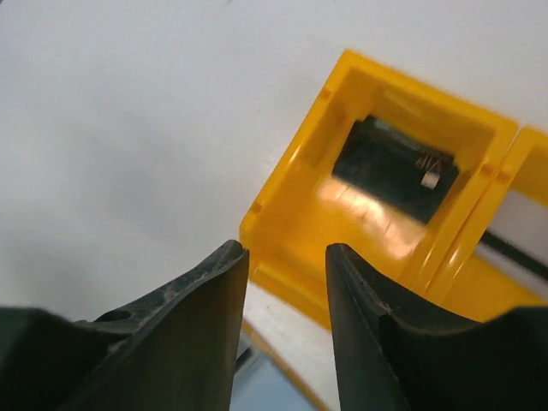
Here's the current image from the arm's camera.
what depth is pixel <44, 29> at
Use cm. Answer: 43 cm from the camera.
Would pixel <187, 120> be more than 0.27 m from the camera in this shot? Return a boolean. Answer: True
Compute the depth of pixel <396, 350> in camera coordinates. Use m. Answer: Pixel <396, 350> sits about 0.06 m away.
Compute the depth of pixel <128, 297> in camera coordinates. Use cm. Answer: I'd estimate 35 cm.
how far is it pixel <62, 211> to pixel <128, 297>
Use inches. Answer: About 5 in, straight-line.
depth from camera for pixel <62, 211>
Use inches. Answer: 15 in from the camera.
